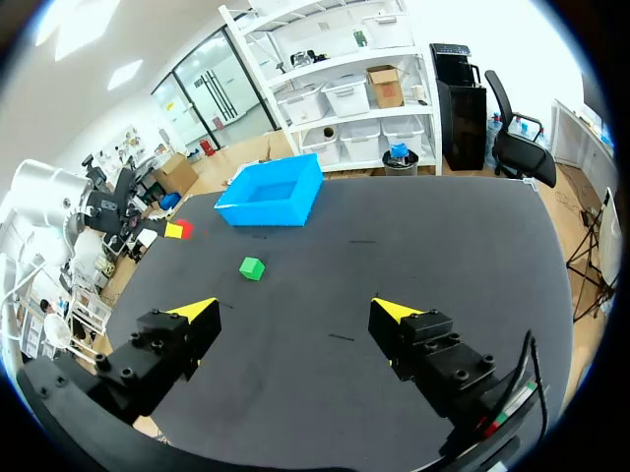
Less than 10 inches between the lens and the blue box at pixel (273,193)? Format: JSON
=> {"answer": false}
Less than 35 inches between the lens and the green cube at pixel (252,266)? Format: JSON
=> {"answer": true}
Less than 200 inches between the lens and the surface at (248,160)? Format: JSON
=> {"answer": true}
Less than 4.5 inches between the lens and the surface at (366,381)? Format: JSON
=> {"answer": false}
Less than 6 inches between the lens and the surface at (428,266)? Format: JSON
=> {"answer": false}
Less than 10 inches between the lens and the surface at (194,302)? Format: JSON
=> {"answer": false}
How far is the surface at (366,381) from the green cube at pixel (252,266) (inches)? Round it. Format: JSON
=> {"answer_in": 10}
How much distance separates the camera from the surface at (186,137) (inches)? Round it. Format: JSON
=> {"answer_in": 151}
